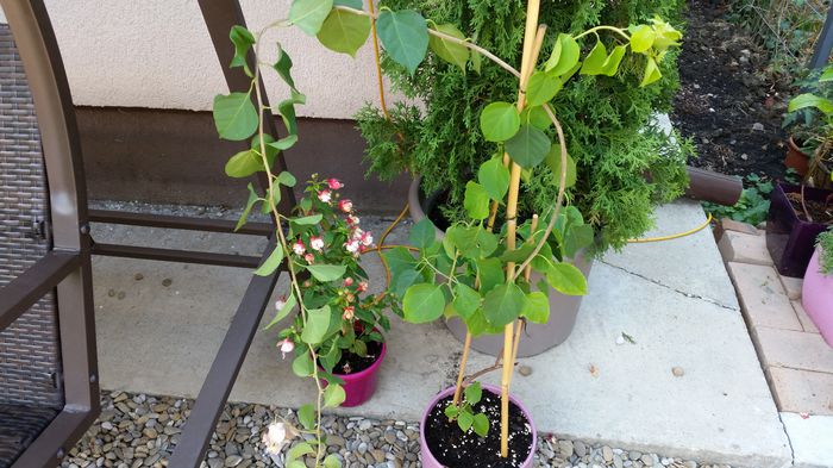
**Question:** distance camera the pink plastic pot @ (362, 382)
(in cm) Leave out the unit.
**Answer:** 169

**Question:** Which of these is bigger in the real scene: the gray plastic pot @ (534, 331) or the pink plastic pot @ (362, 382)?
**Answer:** gray plastic pot

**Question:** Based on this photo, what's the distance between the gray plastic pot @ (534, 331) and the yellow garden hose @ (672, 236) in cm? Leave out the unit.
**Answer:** 55

